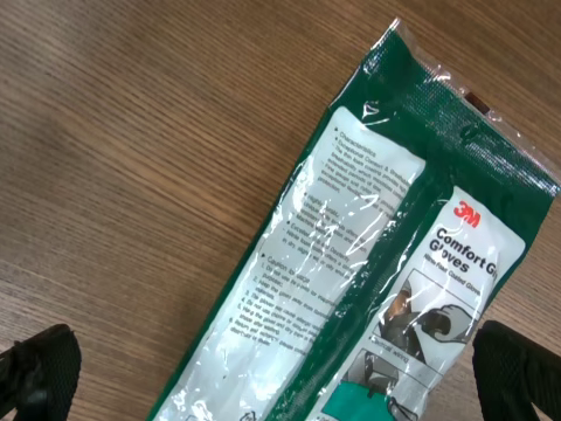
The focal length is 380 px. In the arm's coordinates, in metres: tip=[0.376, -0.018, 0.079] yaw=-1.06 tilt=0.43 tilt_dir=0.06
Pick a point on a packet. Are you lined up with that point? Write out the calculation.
Packet: pixel (388, 247)
Going straight down, the gripper lands at: (240, 274)
Error right in the image ~ 0.073 m
Error up in the image ~ 0.010 m
Image right, in the arm's axes = (cos(yaw), sin(yaw)) = (cos(-1.06), sin(-1.06)) = (0.489, -0.872)
Image up, in the arm's axes = (-sin(yaw), cos(yaw)) = (0.872, 0.489)
Move = error right * image right + error up * image up = 0.073 * (0.489, -0.872) + 0.010 * (0.872, 0.489) = (0.044, -0.059) m
New position = tip + move = (0.376, -0.018) + (0.044, -0.059) = (0.420, -0.077) m
Length of the move = sqrt(0.044**2 + (-0.059)**2) = 0.074 m
Lined up (within 0.02 m)? 0.074 >= 0.02, so no
